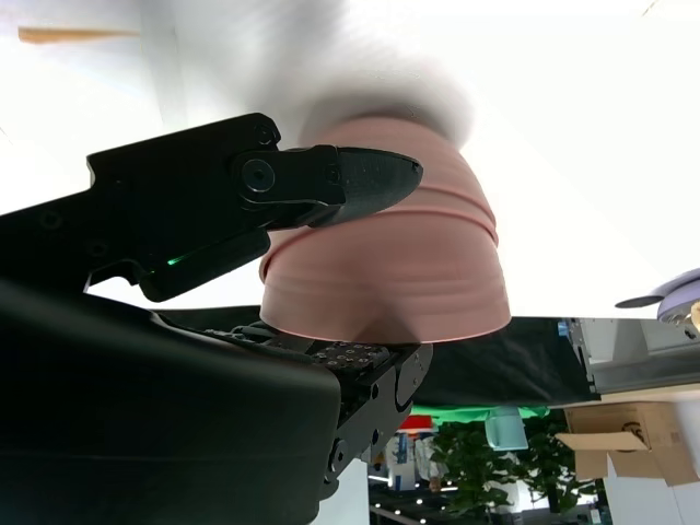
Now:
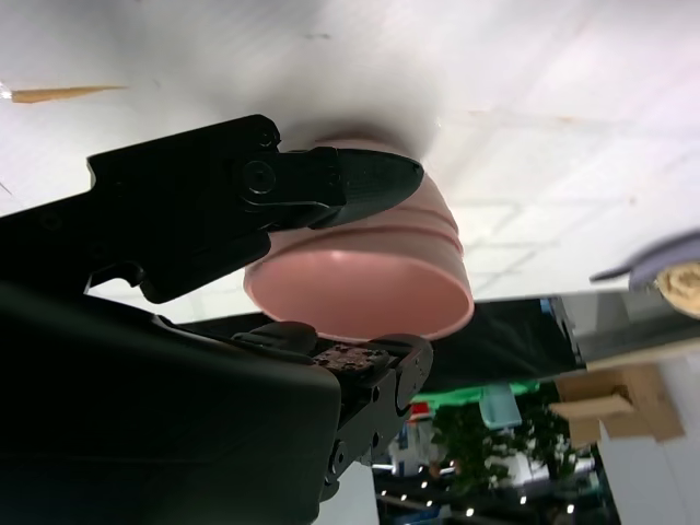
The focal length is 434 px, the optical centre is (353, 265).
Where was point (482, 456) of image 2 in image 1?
[482, 479]
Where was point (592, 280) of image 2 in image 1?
[618, 307]
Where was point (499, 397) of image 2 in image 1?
[506, 420]
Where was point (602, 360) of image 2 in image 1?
[616, 393]
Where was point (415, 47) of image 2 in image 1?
[458, 17]
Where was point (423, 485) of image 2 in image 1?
[419, 502]
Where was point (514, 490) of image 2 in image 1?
[511, 518]
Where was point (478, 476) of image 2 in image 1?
[476, 499]
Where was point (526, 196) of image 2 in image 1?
[559, 205]
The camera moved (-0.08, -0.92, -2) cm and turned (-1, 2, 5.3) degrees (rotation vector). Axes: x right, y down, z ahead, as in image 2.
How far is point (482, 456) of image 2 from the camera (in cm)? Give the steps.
In image 1: (482, 479)
Lens distortion: small
With the camera's turn undone = (482, 479) rotated by (1, -2, -5.3) degrees = (483, 456)
Disparity in x = 483 - 482 = 1 px, too small to triangulate
Estimated depth ~ 325.7 cm
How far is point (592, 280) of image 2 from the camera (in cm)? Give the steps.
In image 1: (618, 307)
Lens distortion: small
With the camera's turn undone = (618, 307) rotated by (1, -2, -5.3) degrees = (600, 275)
Disparity in x = 600 - 592 = 8 px, too small to triangulate
Estimated depth ~ 67.8 cm
